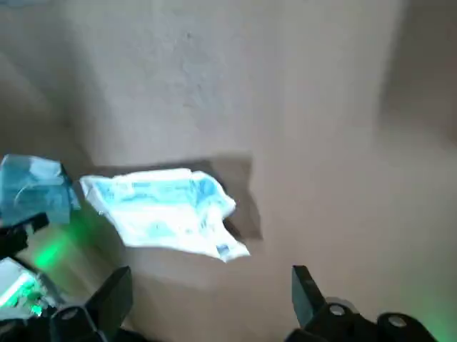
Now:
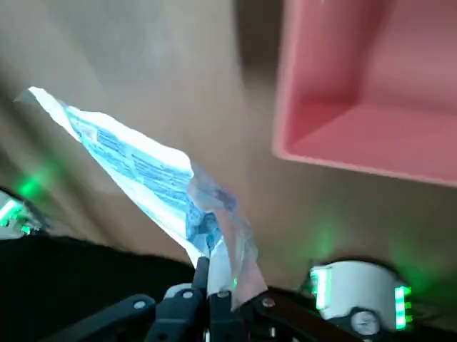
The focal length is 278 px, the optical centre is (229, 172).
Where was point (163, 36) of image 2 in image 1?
[264, 76]
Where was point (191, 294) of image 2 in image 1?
on the gripper
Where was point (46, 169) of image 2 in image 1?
[69, 241]
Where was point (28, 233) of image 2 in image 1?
[38, 314]
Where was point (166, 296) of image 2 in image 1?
on the gripper
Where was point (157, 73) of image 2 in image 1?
[244, 127]
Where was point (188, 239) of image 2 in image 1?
moved
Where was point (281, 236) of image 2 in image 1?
out of view
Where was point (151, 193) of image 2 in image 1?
moved
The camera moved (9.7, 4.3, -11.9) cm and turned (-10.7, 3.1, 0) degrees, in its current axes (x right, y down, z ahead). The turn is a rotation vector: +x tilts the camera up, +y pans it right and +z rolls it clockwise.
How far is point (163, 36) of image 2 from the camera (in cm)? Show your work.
In image 1: (264, 76)
Lens distortion: small
Corrected for the turn = (264, 76) rotated by (10.7, -3.1, 0) degrees = (251, 14)
Shift in x = 251 - 163 = 88 px
Pixels from centre = 251 - 229 = 22 px
Depth = (focal length * move right - pixels from centre * move ahead) / shift = (278 * 9.7 - 22 * (-11.9)) / 88 = (2696.6 - (-261.8)) / 88 = 2958.4 / 88 = 33.6 cm
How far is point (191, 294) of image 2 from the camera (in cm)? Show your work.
In image 1: it moves with the camera, so can't triangulate
Depth ≈ 10.9 cm
